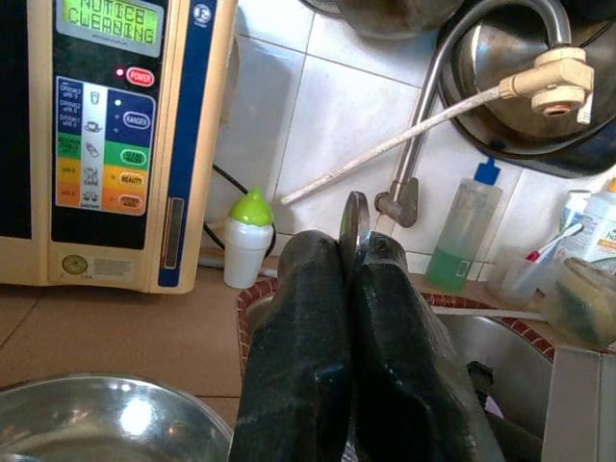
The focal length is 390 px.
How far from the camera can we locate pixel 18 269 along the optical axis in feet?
1.04

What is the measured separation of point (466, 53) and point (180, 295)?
442mm

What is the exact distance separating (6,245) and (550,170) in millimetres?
706

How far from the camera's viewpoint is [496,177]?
568 mm

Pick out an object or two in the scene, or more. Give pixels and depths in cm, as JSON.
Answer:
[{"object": "thin metal handle", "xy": [353, 222], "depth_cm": 8.3}]

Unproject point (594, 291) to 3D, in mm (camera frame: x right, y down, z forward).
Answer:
(391, 82, 528)

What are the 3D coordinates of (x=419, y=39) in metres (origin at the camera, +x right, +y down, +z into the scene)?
(0.141, -0.248, 0.497)

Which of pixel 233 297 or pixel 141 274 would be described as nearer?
pixel 141 274

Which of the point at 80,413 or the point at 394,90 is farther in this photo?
the point at 394,90

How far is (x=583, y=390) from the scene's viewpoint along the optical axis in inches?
3.33

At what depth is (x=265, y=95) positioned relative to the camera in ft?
1.57

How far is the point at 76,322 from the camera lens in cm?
32.7

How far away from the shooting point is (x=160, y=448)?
23.2 cm

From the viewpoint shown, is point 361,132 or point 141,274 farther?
point 361,132

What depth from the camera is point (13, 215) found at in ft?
0.99

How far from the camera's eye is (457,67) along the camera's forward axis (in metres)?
0.49

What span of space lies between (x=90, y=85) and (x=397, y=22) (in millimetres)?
299
